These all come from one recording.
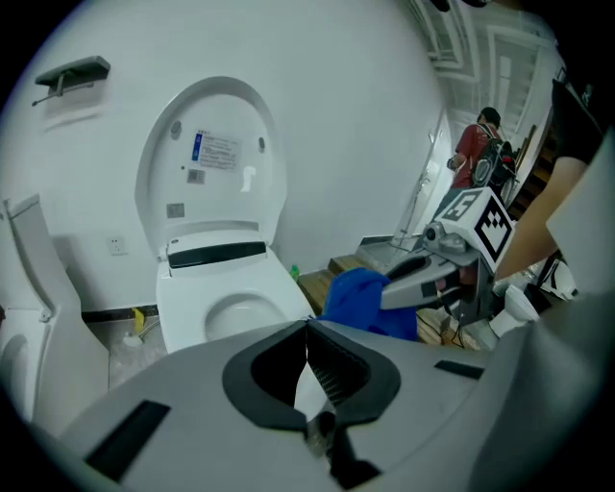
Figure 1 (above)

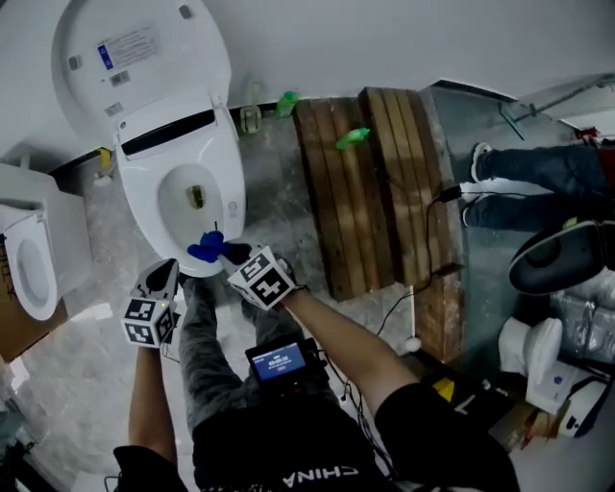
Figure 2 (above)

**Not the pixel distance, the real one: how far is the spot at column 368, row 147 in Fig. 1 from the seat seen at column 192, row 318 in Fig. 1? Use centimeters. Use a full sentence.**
In the real scene, the spot at column 368, row 147 in Fig. 1 and the seat seen at column 192, row 318 in Fig. 1 are separated by 121.6 centimetres, point to point.

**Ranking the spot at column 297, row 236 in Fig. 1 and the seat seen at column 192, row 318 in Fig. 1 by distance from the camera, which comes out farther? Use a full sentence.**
Given the spot at column 297, row 236 in Fig. 1 and the seat seen at column 192, row 318 in Fig. 1, the farther one from the lens is the spot at column 297, row 236 in Fig. 1.

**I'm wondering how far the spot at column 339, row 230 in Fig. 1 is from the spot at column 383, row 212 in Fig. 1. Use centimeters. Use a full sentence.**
The segment joining the spot at column 383, row 212 in Fig. 1 and the spot at column 339, row 230 in Fig. 1 has a length of 63.5 centimetres.

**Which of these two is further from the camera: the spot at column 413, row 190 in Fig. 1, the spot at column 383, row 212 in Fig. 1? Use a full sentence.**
From the camera's viewpoint, the farther of the spot at column 413, row 190 in Fig. 1 and the spot at column 383, row 212 in Fig. 1 is the spot at column 413, row 190 in Fig. 1.

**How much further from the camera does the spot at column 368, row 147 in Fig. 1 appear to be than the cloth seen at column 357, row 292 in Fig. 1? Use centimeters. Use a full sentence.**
Subtracting the depth of the cloth seen at column 357, row 292 in Fig. 1 from that of the spot at column 368, row 147 in Fig. 1 gives 66.7 centimetres.

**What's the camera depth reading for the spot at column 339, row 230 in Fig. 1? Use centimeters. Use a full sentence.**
The spot at column 339, row 230 in Fig. 1 sits 109.7 centimetres from the camera.

